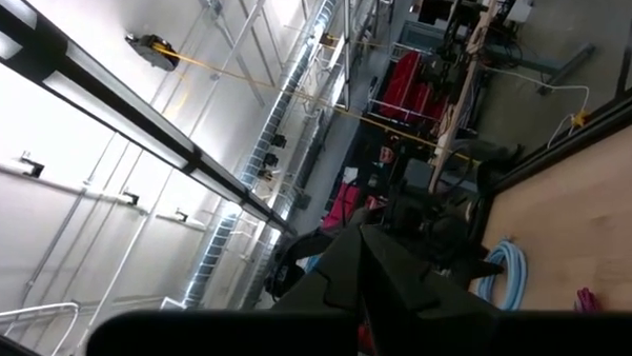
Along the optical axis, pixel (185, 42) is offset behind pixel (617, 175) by 2.7 m.
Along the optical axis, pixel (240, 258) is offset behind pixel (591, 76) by 2.7 m.
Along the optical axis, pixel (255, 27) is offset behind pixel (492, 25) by 1.3 m.
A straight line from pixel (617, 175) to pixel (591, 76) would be 2.5 m long.
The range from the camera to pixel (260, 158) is 4.4 m.
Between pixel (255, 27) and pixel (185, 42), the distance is 1.1 m.
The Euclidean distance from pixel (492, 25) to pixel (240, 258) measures 4.1 m.
